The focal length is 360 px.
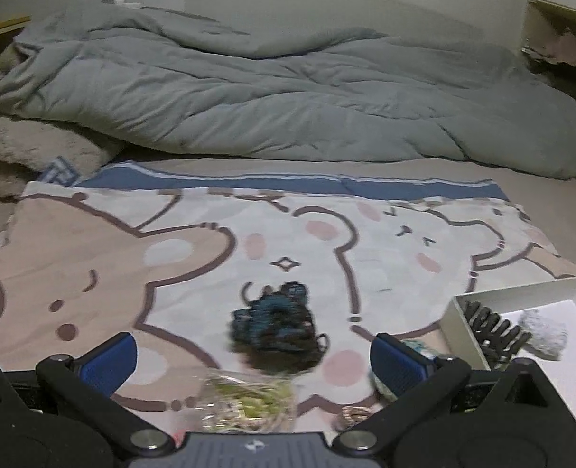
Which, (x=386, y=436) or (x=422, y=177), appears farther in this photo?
(x=422, y=177)

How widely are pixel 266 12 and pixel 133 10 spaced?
447 mm

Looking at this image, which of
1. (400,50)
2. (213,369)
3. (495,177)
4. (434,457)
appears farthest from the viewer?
(400,50)

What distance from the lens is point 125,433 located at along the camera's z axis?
0.057 meters

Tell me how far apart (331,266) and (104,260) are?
0.300m

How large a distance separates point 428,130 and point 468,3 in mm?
827

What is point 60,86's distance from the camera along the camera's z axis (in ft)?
1.666

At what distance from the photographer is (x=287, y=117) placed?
710mm

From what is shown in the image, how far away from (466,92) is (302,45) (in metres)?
0.526

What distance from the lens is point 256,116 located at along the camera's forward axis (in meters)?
0.692

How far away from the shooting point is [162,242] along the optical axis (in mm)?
455

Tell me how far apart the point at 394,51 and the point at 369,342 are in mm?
938

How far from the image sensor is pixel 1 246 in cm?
37.2

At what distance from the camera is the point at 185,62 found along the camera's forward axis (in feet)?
2.408

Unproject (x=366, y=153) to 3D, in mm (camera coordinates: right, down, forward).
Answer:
(176, -179, 758)

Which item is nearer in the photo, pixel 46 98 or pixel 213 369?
pixel 213 369

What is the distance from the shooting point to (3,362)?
10.40 inches

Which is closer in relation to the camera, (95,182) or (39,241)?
(39,241)

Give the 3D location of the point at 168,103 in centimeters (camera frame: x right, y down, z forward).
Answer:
(-22.5, -25.5, 61.9)

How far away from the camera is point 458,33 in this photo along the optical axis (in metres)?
1.117

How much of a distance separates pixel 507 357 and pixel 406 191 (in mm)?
399

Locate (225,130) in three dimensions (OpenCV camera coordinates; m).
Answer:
(-0.122, -0.207, 0.673)

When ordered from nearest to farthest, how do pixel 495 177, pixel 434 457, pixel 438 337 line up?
pixel 434 457, pixel 438 337, pixel 495 177
